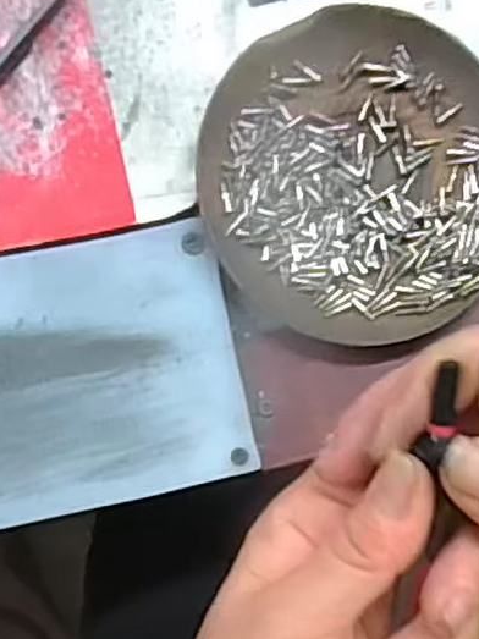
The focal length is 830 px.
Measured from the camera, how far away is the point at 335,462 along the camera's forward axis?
229mm

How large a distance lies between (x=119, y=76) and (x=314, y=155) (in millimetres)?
75

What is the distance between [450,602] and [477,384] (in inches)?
2.26

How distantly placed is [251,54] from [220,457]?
14.3 centimetres

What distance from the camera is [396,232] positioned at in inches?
12.13

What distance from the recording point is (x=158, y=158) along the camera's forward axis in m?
0.317

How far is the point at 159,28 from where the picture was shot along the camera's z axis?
31.8cm

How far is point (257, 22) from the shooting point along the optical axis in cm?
31.9

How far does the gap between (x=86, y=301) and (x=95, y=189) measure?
4.1 centimetres

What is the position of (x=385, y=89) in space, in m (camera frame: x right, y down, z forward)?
(0.055, -0.084, 0.308)

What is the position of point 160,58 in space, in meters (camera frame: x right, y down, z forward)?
(-0.026, -0.093, 0.318)

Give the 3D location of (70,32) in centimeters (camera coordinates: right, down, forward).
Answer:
(-5.8, -10.2, 32.1)

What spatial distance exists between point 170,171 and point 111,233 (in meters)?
0.031

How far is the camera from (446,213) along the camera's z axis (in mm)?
306

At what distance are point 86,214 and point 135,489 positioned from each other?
0.329ft

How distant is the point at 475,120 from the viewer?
11.99 inches

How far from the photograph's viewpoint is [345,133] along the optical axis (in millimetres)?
310

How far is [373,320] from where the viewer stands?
0.304m
